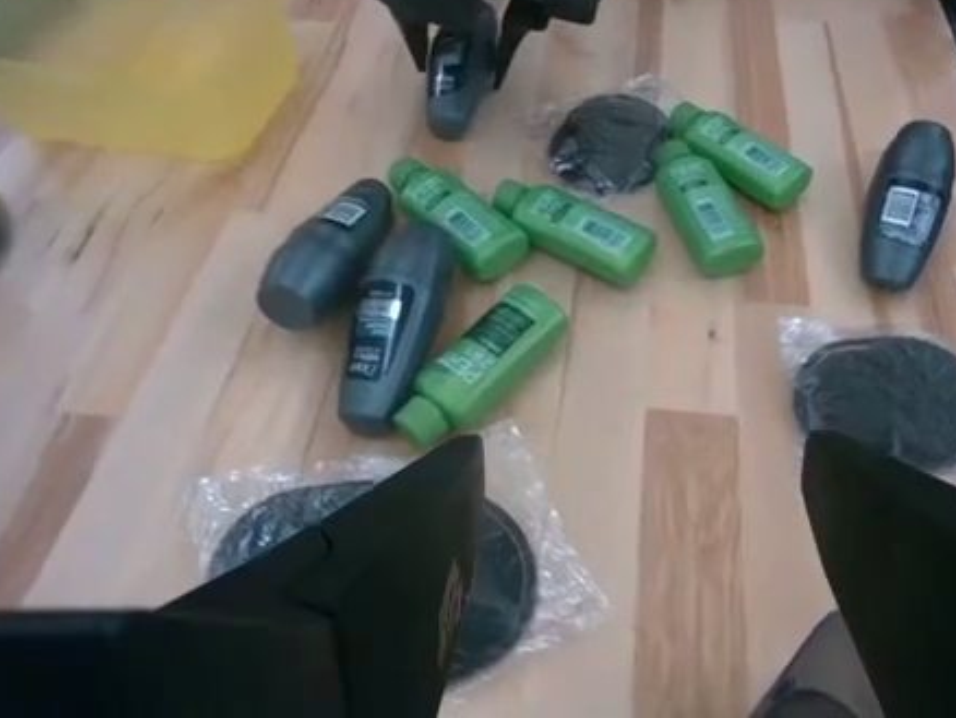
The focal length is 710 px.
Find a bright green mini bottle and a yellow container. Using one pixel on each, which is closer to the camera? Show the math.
Bright green mini bottle: pixel (463, 383), depth ≈ 34.0 cm
Yellow container: pixel (129, 53), depth ≈ 50.6 cm
Depths: 34.0 < 50.6
Closer: bright green mini bottle
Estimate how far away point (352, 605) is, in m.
0.06
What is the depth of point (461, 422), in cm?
33.7
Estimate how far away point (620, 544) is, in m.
0.32
